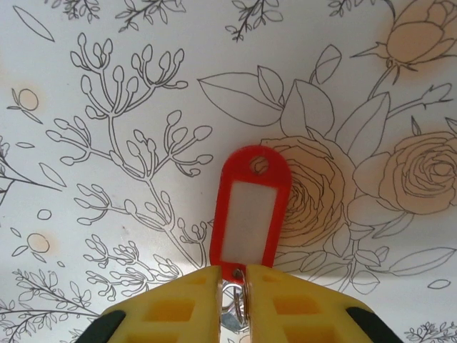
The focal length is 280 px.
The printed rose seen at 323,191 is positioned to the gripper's right.
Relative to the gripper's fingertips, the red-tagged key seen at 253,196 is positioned 0.6 centimetres right, 2.8 centimetres up and 0.6 centimetres forward.
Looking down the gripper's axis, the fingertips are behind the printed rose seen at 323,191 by 0.7 centimetres.
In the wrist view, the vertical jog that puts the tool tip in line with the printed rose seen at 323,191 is 2.9 centimetres up.
